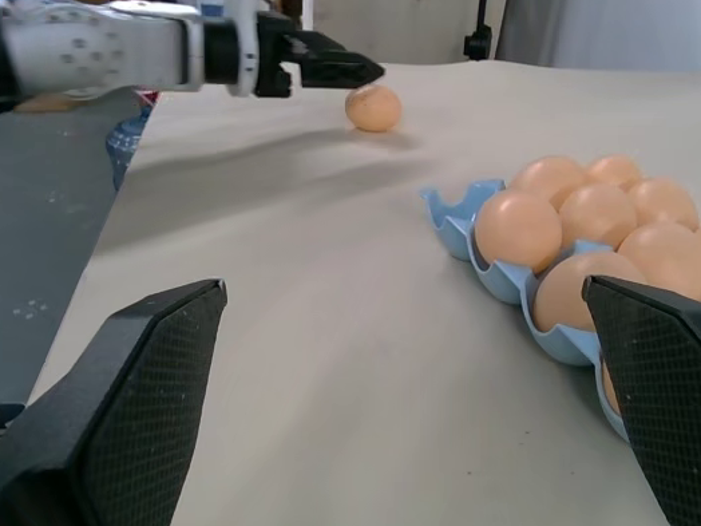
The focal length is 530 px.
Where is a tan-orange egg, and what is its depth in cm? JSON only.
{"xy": [517, 225], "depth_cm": 24.9}
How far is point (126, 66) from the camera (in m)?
0.336
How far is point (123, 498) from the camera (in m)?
0.061
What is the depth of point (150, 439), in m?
0.068
